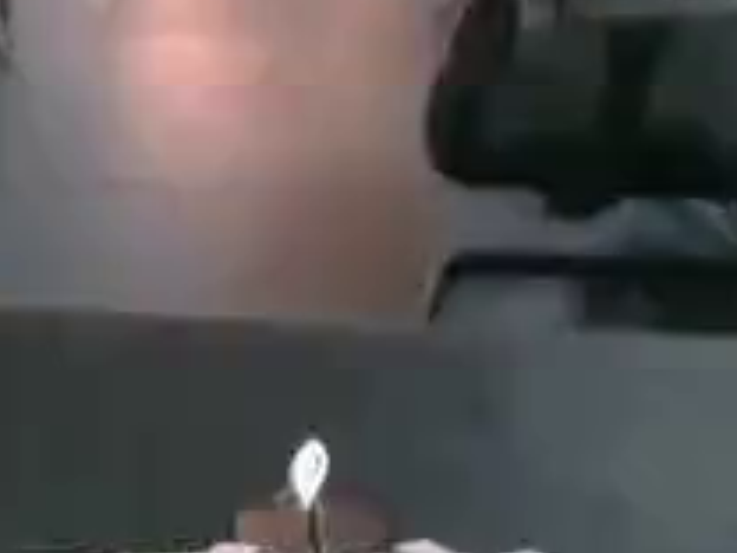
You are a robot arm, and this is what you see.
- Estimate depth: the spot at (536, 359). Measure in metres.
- 0.413 metres
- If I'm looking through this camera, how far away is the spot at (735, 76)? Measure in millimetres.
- 1397 millimetres
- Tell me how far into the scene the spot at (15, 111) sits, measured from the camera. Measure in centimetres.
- 302.8 centimetres
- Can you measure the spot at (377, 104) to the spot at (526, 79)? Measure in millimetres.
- 1582 millimetres
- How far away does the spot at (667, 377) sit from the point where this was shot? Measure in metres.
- 0.401 metres
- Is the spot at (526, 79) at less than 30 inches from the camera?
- No
